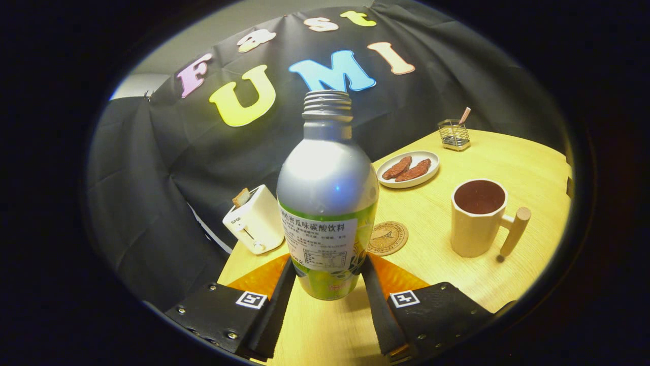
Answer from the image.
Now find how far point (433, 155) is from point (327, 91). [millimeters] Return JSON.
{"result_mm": 472}
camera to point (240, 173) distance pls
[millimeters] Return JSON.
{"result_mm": 660}
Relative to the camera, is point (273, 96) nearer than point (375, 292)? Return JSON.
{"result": false}
